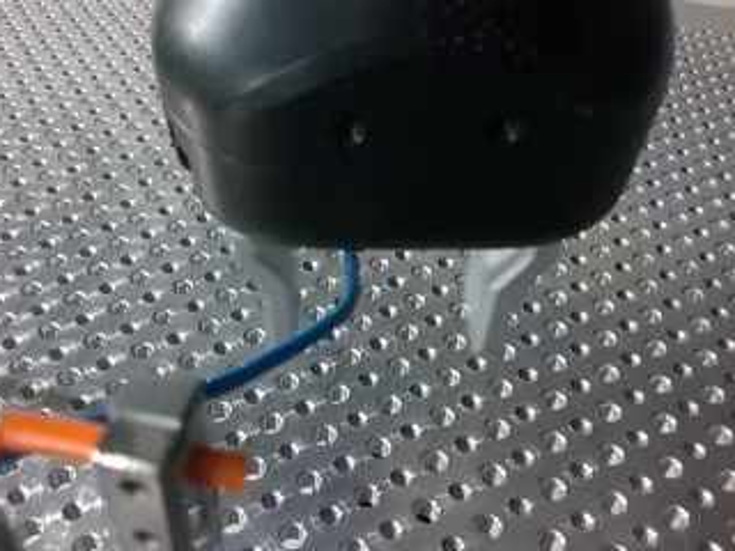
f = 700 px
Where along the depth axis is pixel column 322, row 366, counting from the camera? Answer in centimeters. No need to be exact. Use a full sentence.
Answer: The distance from the camera to pixel column 322, row 366 is 28 centimeters.
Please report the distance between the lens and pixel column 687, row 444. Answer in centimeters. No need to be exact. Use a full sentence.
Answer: Along the camera's viewing axis, pixel column 687, row 444 is 26 centimeters out.
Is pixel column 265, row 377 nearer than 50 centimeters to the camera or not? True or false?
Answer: true
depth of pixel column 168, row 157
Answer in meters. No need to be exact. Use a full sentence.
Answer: Relative to the camera, pixel column 168, row 157 sits at a depth of 0.38 meters.
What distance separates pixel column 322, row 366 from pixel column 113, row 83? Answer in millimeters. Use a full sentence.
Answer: The estimated distance from pixel column 113, row 83 to pixel column 322, row 366 is 269 millimeters.
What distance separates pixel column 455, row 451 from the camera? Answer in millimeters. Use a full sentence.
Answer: The camera sees pixel column 455, row 451 at a depth of 250 millimeters.
